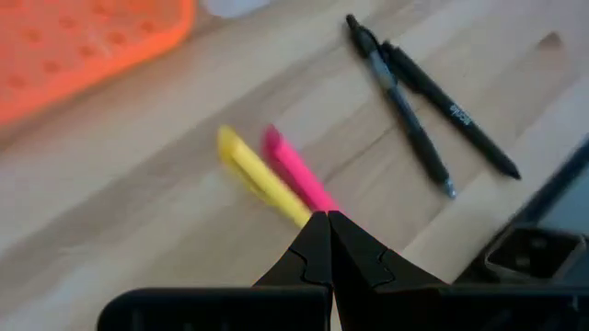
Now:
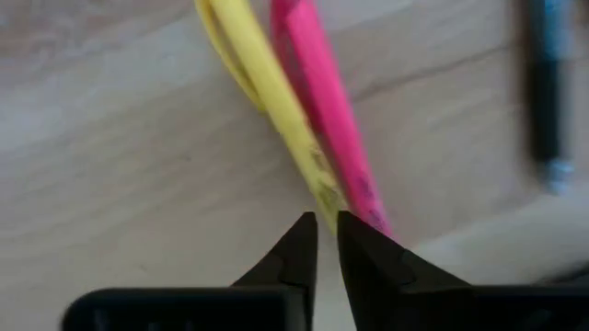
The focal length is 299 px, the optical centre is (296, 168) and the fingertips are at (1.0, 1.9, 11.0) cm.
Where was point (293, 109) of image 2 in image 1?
[290, 199]
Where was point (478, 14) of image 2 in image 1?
[371, 118]
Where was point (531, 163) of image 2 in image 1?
[434, 184]
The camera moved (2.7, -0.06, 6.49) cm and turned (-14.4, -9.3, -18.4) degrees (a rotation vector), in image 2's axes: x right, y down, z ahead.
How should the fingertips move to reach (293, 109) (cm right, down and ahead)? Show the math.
Same point in image 1: (290, 199)
Lens distortion: small
With the camera's turn undone = (290, 199) rotated by (14.4, 9.3, 18.4) degrees = (341, 129)
Parallax in x = 341 - 293 = 48 px
Pixels from centre = 341 - 296 = 45 px
Depth = (focal length × move right - pixels from centre × move ahead) / parallax = (299 × 2.7 - 45 × 6.49) / 48 = (807.3 - 292.05) / 48 = 515.25 / 48 = 10.7 cm
Right of the camera = (x - centre x) × depth / focal length = (293 - 296) × 10.7 / 299 = -0.1 cm
Down from the camera = (y - centre y) × depth / focal length = (109 - 168) × 10.7 / 299 = -2.1 cm
Offset = (right, down, depth) - fingertips = (-0.1, -2.1, 10.7) - (1.0, 1.9, 11.0) = (-1.1, -4.0, -0.3) cm
Between the fingers? no
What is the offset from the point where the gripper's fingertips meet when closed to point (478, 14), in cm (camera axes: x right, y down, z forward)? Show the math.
Same point in image 1: (371, 118)
Lens distortion: small
With the camera's turn undone = (371, 118) rotated by (14.4, 9.3, 18.4) degrees = (459, 70)
Parallax in y = 70 - 14 = 56 px
Pixels from centre = 70 - 168 = -98 px
Depth = (focal length × move down - pixels from centre × move ahead) / parallax = (299 × (-0.06) - (-98) × 6.49) / 56 = (-17.94 - (-636.02)) / 56 = 618.08 / 56 = 11.0 cm
Right of the camera ≈ 6.8 cm
Down from the camera ≈ -5.8 cm
Offset = (right, down, depth) - fingertips = (6.8, -5.8, 11.0) - (1.0, 1.9, 11.0) = (5.8, -7.7, 0.0) cm
Between the fingers? no
